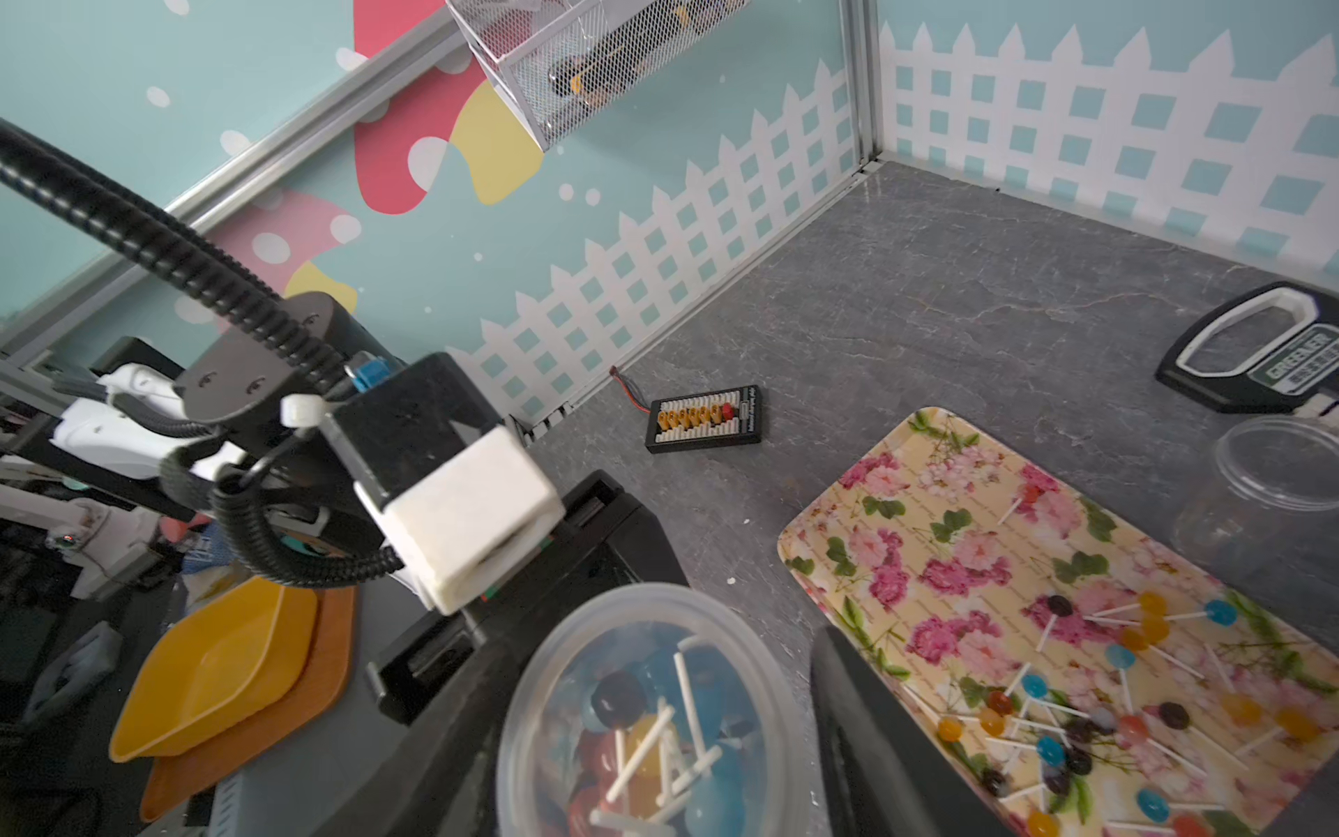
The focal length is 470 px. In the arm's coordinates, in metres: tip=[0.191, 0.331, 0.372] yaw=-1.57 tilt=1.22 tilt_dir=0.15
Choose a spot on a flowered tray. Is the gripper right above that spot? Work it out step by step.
Flowered tray: at (932, 553)
Going straight down, the gripper lands at: (661, 673)
Offset right in the picture ≈ 0.108 m
Offset up in the picture ≈ 0.155 m
Picture right, in the arm's axes = (cos(yaw), sin(yaw)) = (cos(-1.57), sin(-1.57)) = (0.001, -1.000)
Picture up, in the arm's axes = (-sin(yaw), cos(yaw)) = (1.000, 0.001)
Move = offset right · picture right + offset up · picture up = 0.108 · (0.001, -1.000) + 0.155 · (1.000, 0.001) = (0.155, -0.108) m
Goal = tip + move = (0.191, 0.331) + (0.155, -0.108) = (0.346, 0.223) m
Length of the move = √(0.155² + (-0.108)²) = 0.189 m
Lined up (within 0.02 m)? 0.189 ≥ 0.02, so no
